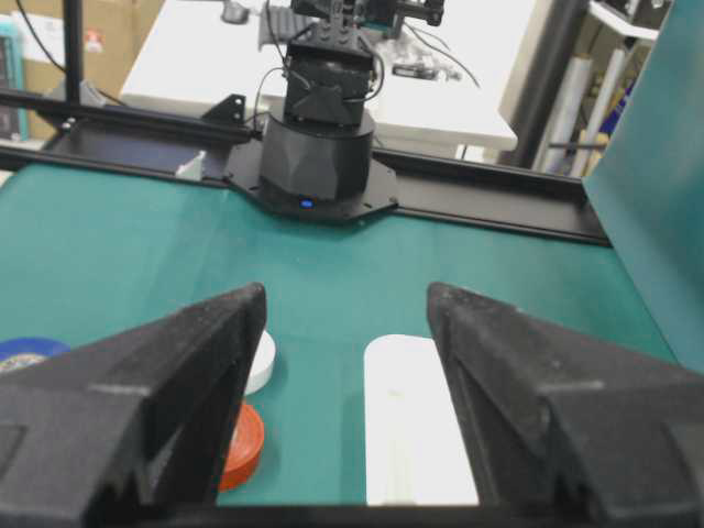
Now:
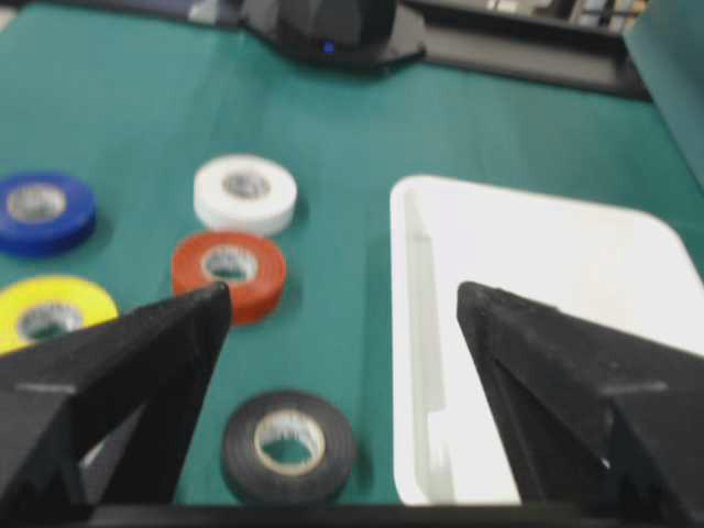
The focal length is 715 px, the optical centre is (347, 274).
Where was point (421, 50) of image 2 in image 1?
[394, 202]
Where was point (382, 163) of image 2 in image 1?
[357, 317]
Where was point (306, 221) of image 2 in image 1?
[284, 380]
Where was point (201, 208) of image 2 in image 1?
hidden
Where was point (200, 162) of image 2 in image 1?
hidden
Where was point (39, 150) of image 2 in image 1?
[29, 315]
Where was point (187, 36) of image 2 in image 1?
[174, 196]
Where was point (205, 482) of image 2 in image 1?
out of view
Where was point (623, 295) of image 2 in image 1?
hidden
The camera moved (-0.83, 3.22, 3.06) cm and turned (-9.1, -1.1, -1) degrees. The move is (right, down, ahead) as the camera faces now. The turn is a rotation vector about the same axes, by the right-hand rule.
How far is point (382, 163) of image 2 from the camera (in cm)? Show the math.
Same point in image 1: (357, 317)
Lens distortion: small
Without the rotation = (357, 317) rotated by (9.1, 1.1, 1) degrees = (371, 203)
Shift in y = 203 - 163 = 40 px
Pixels from centre = 203 - 274 = -71 px
Depth = (focal length * move down - pixels from centre * move ahead) / shift = (715 * 3.22 - (-71) * 3.06) / 40 = (2302.3 - (-217.26)) / 40 = 2519.56 / 40 = 63.0 cm
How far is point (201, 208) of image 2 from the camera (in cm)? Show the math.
Same point in image 1: hidden, so can't triangulate
Estimated depth: about 51.7 cm
